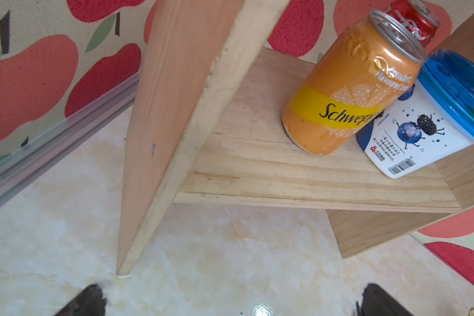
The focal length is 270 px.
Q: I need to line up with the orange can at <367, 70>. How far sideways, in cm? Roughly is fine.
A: Close to 10 centimeters right.
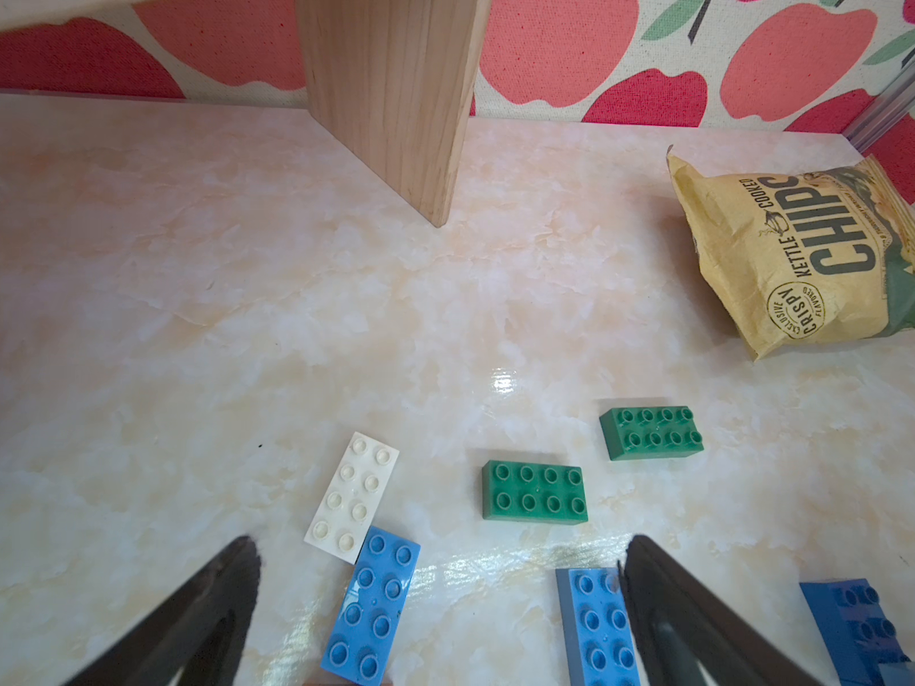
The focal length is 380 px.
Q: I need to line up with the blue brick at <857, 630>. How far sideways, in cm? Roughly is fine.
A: Close to 24 centimeters right.
